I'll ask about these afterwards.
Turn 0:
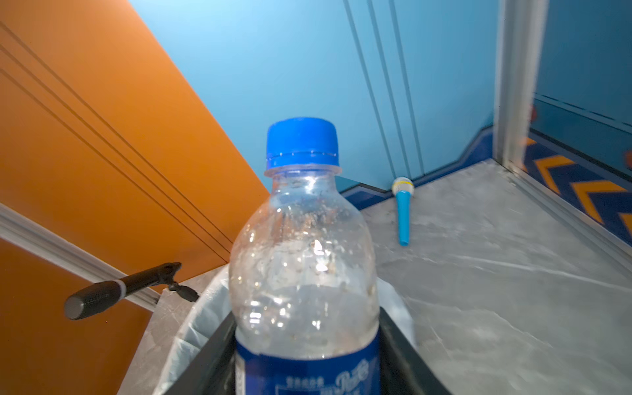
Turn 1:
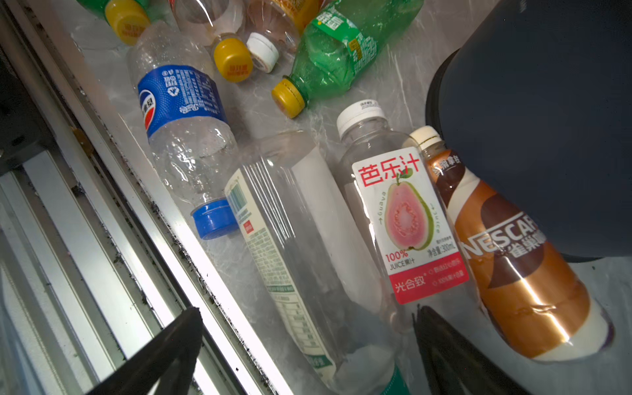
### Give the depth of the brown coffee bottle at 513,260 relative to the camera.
138 millimetres.

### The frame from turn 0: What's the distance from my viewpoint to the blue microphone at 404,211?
539 millimetres.

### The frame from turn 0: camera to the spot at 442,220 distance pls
511 millimetres.

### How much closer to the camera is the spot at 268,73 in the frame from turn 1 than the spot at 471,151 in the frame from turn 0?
346 millimetres.

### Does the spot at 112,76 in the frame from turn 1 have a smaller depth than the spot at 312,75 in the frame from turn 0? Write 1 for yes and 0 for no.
1

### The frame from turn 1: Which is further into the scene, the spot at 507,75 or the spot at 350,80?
The spot at 350,80.

